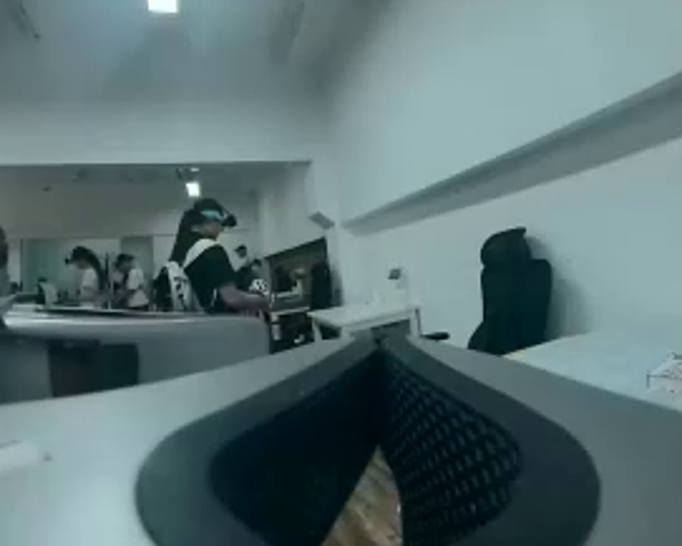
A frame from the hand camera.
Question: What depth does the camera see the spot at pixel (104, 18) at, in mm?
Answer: Maybe 2456 mm.

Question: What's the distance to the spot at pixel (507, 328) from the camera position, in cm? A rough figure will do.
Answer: About 151 cm from the camera.

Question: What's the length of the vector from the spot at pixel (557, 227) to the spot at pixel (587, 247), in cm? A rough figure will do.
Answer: 16 cm

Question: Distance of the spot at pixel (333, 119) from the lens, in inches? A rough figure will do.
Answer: Its depth is about 127 in.

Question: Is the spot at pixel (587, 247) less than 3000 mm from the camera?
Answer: yes

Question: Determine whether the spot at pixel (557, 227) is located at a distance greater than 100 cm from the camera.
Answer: yes

